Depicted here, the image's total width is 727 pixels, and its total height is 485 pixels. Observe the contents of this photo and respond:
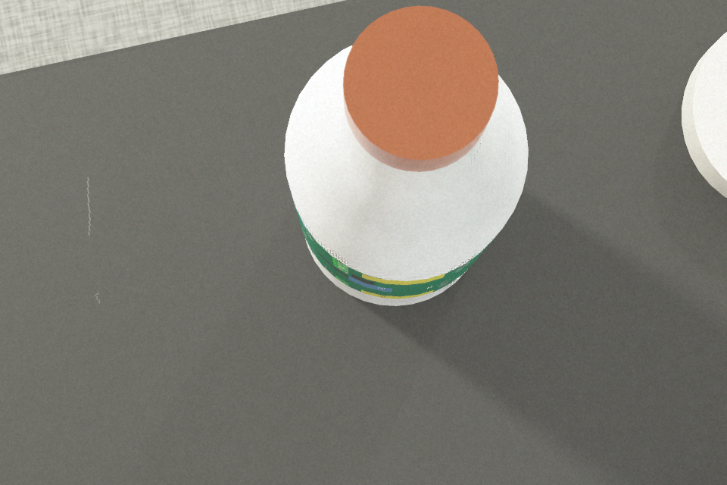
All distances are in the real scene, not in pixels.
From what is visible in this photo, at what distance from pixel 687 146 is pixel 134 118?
7.13 inches

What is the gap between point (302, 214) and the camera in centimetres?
42.1

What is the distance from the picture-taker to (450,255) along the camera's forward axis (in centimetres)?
41.5

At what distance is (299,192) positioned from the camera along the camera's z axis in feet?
1.367

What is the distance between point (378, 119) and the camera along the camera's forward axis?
330mm

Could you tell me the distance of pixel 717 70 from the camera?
54.6 cm

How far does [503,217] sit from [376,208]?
0.042 metres

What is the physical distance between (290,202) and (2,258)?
0.095 m

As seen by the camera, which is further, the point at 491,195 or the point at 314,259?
the point at 314,259

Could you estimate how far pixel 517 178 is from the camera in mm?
416

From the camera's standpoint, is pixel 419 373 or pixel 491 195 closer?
pixel 491 195

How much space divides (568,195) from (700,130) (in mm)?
48

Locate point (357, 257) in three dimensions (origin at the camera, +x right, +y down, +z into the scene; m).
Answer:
(-0.001, 0.004, 0.417)

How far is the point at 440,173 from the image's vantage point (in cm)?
35.7

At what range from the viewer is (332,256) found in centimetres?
44.3

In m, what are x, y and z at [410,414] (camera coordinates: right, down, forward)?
(0.015, 0.056, 0.554)

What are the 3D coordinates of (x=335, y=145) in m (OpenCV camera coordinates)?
(-0.006, -0.022, 0.387)

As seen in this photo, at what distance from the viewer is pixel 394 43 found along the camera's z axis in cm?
33.1

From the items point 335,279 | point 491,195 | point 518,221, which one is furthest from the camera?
point 518,221

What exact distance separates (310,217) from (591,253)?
0.166 m

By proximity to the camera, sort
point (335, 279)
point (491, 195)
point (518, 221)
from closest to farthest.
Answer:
point (491, 195) < point (335, 279) < point (518, 221)

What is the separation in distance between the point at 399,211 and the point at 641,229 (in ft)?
0.624

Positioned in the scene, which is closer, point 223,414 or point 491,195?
point 491,195
